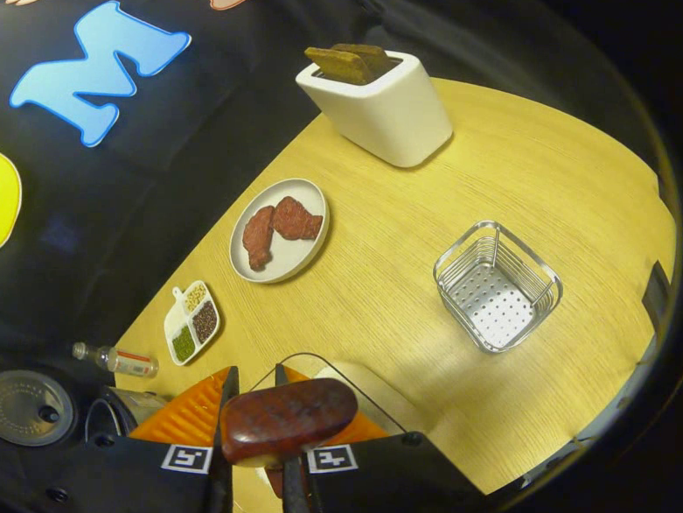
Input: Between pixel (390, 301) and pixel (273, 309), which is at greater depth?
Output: Pixel (273, 309).
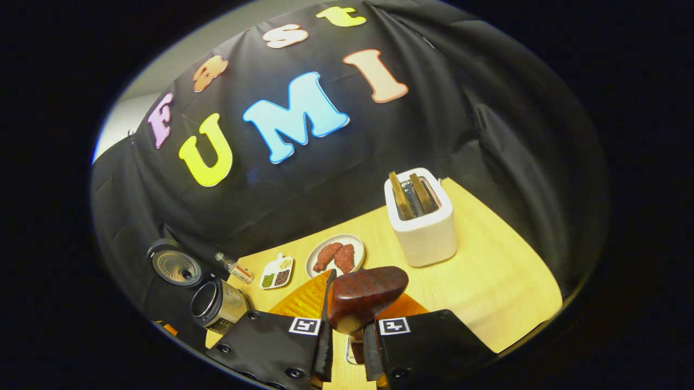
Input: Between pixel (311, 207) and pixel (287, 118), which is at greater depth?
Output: Pixel (311, 207).
